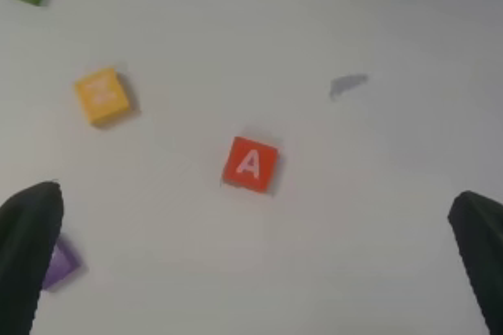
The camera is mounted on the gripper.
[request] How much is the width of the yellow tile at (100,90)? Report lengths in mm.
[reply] 30 millimetres.
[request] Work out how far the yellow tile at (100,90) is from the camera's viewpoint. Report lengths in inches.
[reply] 13.7 inches.
